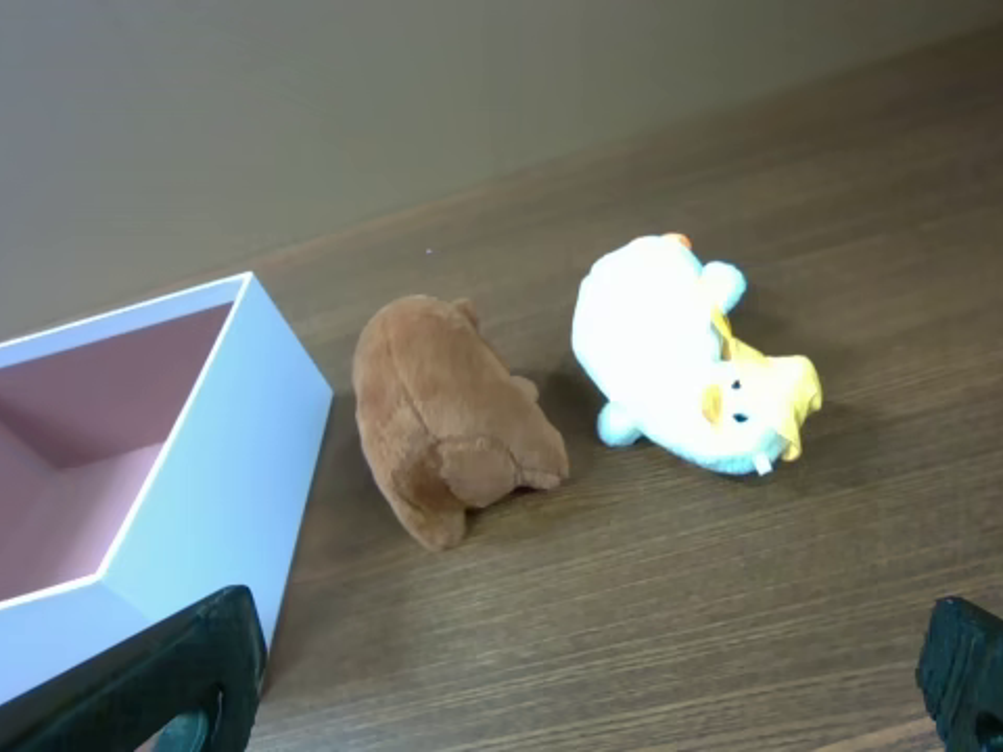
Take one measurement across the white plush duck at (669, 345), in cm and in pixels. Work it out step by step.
Physical size: about 11.6 cm
Opposite edges: (573, 322), (817, 382)
Size in pixels = sqrt((817 - 573)^2 + (382 - 322)^2) = 251 px
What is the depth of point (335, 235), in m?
0.595
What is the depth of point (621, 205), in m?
0.514
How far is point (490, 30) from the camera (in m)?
0.533
